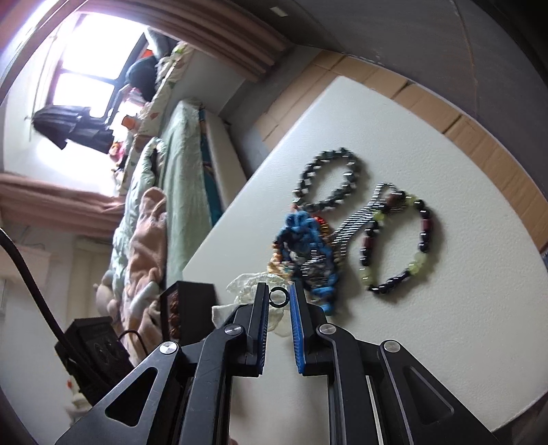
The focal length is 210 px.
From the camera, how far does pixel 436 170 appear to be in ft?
0.371

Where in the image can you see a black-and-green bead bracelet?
(397,239)

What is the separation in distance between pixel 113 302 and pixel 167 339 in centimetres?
136.0

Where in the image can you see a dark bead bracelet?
[328,178]

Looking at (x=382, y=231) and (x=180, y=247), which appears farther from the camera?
(x=180, y=247)

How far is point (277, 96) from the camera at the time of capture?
108.5 cm

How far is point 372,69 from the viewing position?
2.054 feet

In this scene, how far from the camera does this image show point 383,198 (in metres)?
0.145

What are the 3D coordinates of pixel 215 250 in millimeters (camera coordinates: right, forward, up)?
(-96, 317, -23)

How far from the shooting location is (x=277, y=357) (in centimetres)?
19.2

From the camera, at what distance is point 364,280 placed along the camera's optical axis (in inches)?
5.63

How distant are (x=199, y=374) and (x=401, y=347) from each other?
7.1 centimetres

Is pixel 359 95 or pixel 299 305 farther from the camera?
pixel 359 95

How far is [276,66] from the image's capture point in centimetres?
117.7

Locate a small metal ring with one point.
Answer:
(278, 297)

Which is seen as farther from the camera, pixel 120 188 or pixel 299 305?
pixel 120 188

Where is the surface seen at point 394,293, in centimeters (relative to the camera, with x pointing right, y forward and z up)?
(8.2, 12.8, -4.0)

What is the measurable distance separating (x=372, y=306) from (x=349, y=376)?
0.325 feet

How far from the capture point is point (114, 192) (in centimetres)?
168.0

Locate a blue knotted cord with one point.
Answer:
[301,239]

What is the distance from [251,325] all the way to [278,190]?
0.176 m
